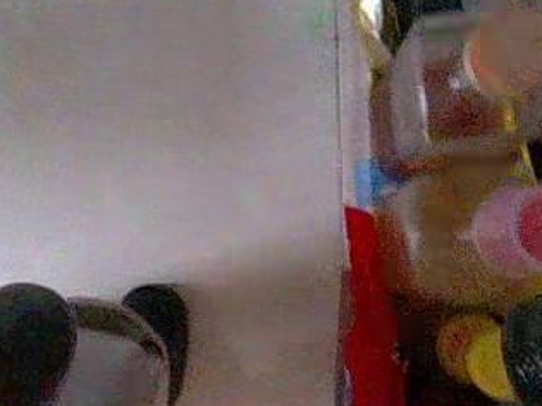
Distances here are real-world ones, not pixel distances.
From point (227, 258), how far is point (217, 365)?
0.10 meters

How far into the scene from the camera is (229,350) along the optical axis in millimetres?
630

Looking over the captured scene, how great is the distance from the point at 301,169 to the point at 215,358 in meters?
0.19

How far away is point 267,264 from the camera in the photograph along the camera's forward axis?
0.64 m

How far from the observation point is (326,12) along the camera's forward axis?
2.110ft

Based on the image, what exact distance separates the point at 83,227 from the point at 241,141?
0.16m

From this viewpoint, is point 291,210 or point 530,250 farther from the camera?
point 291,210

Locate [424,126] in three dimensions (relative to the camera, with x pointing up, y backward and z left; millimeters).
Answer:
(39, -376, -80)

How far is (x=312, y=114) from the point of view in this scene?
641mm

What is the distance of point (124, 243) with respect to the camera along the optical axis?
630 millimetres

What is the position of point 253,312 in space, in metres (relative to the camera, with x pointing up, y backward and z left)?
(-0.101, -0.632, 0.016)

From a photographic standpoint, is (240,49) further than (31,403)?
Yes

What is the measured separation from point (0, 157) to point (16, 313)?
586 mm

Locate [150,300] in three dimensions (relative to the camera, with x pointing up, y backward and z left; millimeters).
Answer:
(-87, -606, 106)

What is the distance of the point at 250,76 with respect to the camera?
641mm

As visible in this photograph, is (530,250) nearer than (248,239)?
Yes

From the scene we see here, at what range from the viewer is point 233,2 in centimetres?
63.9

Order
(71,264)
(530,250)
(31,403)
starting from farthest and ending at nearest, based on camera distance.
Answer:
(71,264)
(530,250)
(31,403)

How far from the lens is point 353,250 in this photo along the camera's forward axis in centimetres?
42.7

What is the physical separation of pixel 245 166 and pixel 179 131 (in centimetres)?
6.7

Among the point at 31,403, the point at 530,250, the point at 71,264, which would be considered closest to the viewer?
the point at 31,403

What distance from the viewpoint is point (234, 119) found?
639mm

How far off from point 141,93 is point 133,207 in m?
0.10
